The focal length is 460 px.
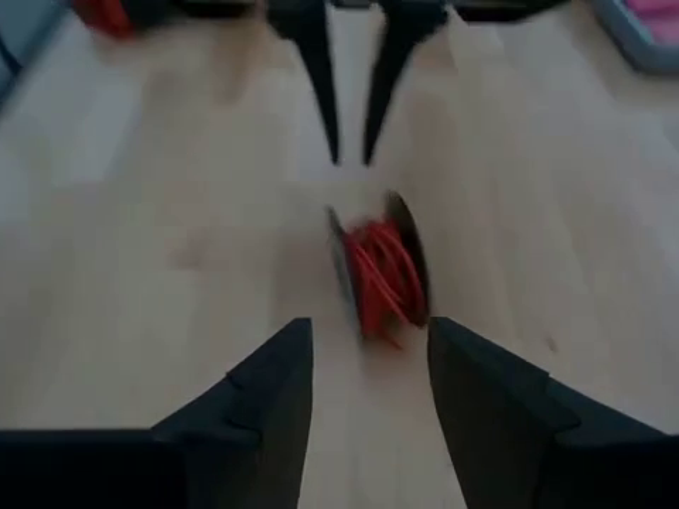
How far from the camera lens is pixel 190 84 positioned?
377 mm

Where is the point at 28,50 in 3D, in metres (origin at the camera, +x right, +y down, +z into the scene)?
(-0.293, -0.193, 0.422)

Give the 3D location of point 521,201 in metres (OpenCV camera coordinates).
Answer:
(0.112, -0.033, 0.287)

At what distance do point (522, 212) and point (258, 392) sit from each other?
0.253 metres

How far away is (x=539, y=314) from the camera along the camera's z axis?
0.796 feet

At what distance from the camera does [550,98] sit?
344 mm

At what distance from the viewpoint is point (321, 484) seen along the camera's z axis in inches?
7.85

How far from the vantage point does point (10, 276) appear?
0.271m

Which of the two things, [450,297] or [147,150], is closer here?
[450,297]

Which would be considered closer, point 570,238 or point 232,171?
point 570,238

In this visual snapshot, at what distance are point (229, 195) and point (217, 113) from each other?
89 mm

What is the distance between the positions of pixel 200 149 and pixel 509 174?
0.214 metres

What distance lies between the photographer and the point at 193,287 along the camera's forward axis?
26.1 centimetres

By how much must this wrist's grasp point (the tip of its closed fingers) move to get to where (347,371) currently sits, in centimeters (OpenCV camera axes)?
(-0.4, 3.9, 12.0)

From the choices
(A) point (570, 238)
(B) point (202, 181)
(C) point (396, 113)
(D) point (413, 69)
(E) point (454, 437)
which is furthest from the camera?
(D) point (413, 69)

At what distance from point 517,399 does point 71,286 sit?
27.1 cm

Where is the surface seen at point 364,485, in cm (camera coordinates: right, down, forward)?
(1.1, 10.0, 19.9)

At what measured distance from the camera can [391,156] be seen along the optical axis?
316 millimetres

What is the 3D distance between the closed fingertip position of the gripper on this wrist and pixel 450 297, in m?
0.151

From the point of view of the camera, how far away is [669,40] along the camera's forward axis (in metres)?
0.342

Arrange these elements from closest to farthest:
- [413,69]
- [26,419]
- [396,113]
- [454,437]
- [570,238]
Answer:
1. [454,437]
2. [26,419]
3. [570,238]
4. [396,113]
5. [413,69]

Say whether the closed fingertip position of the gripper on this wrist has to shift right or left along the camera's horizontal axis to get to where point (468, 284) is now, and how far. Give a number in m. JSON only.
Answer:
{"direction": "right", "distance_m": 0.063}

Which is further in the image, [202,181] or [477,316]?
[202,181]

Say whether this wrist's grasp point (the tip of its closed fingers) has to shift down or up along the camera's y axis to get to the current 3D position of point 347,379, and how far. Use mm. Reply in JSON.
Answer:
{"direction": "down", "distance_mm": 43}

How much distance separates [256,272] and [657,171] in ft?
0.854

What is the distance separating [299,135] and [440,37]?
0.543 feet

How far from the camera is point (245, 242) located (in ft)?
0.913
